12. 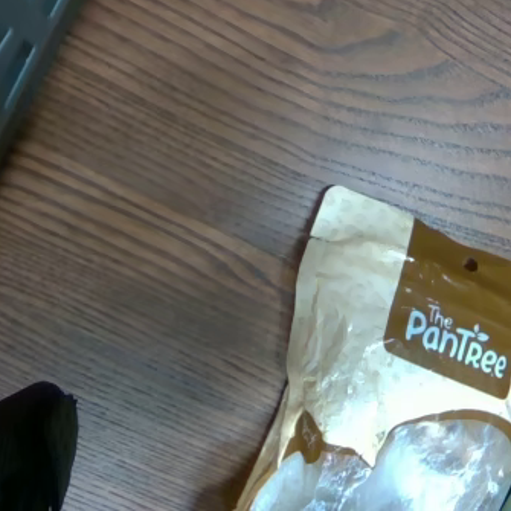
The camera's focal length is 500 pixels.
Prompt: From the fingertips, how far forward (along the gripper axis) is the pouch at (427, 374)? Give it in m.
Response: 0.096 m

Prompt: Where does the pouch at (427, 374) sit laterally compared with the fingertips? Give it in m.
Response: right by 0.054 m

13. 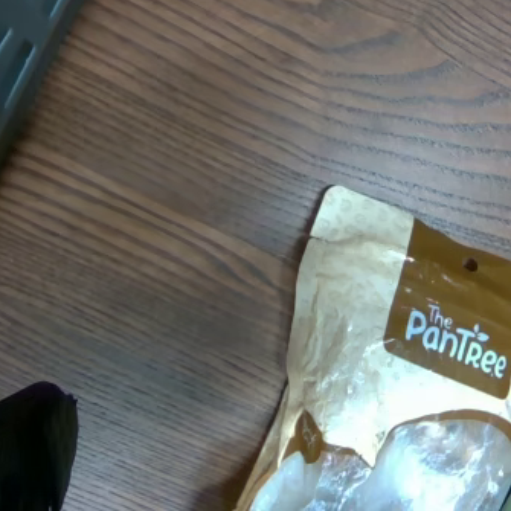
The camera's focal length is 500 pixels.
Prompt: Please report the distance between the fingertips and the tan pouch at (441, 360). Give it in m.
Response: 0.135 m

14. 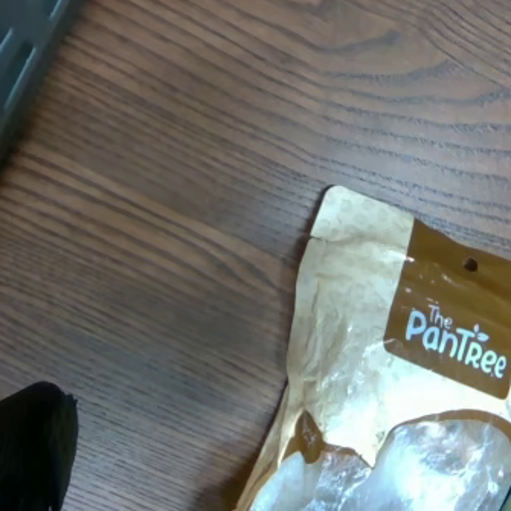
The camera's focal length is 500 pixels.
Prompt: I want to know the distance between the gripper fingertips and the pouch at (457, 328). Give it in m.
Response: 0.141 m

